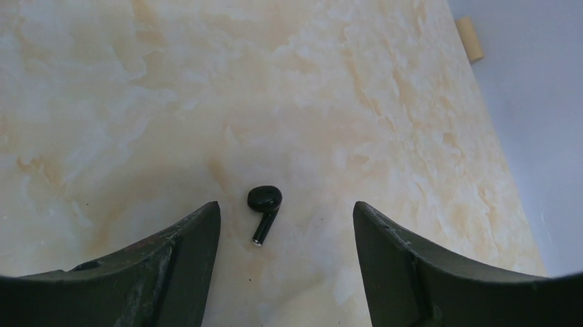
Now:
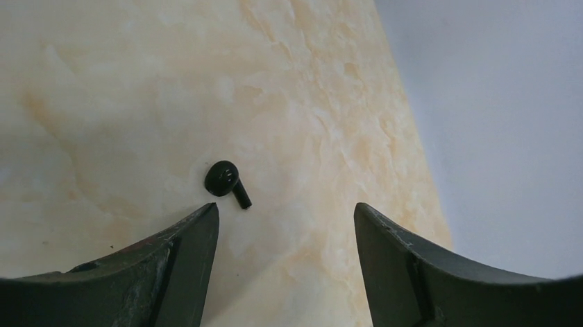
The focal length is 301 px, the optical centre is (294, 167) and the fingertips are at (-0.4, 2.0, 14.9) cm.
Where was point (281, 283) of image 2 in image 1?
out of view
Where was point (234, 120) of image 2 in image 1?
[345, 184]
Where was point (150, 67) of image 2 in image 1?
[288, 141]
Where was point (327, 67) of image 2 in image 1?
[427, 137]
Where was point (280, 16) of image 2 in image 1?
[387, 94]
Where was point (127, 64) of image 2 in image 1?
[273, 138]
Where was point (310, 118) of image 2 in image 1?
[409, 184]
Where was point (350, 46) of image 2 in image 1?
[448, 117]
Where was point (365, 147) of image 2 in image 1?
[462, 215]
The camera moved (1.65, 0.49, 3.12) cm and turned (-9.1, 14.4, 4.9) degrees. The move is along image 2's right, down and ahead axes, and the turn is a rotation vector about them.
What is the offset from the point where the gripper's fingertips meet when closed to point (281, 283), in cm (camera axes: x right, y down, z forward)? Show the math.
Match in image 1: out of view, so can't triangulate
Estimated depth ≈ 17.6 cm
Right of the camera = (x − centre x) × depth / focal length = (281 − 294) × 17.6 / 301 = -0.8 cm
Down from the camera = (y − centre y) × depth / focal length = (283 − 167) × 17.6 / 301 = 6.8 cm
From the fingertips = (right, down, depth) − fingertips = (-0.8, 6.8, 17.6) − (-0.4, 2.0, 14.9) = (-0.4, 4.8, 2.7) cm
Would the fingertips close on that exact spot? no
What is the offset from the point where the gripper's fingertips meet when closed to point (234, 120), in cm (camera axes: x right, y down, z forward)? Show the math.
Match in image 1: (345, 184)
Lens distortion: small
With the camera's turn undone = (345, 184) rotated by (9.1, -14.4, -4.9) degrees = (268, 135)
Parallax in x = 268 − 234 = 34 px
Pixels from centre = 268 − 294 = -26 px
Depth = (focal length × move right − pixels from centre × move ahead) / parallax = (301 × 1.65 − (-26) × 3.12) / 34 = (496.65 − (-81.12)) / 34 = 577.77 / 34 = 17.0 cm
Right of the camera = (x − centre x) × depth / focal length = (234 − 294) × 17.0 / 301 = -3.4 cm
Down from the camera = (y − centre y) × depth / focal length = (120 − 167) × 17.0 / 301 = -2.7 cm
From the fingertips = (right, down, depth) − fingertips = (-3.4, -2.7, 17.0) − (-0.4, 2.0, 14.9) = (-3.0, -4.7, 2.1) cm
Would the fingertips close on that exact spot? no
